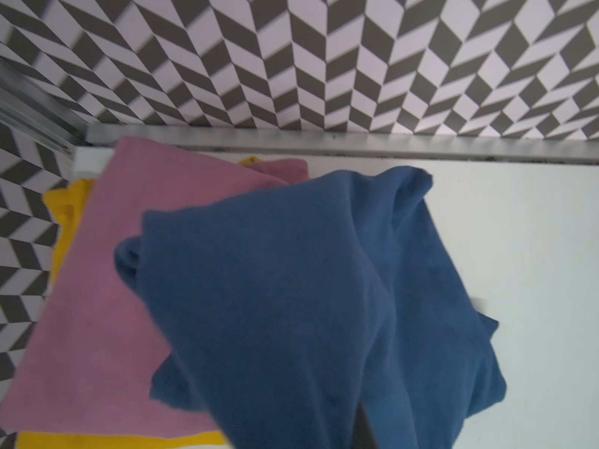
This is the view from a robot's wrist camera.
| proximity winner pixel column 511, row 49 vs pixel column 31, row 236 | Pixel column 511, row 49 |
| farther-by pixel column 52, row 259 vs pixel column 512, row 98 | 0.069 meters |
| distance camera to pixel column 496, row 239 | 0.248 meters |
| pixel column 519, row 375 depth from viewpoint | 0.216 meters |
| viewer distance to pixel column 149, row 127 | 0.300 meters |
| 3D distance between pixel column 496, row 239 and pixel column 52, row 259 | 0.488 meters |
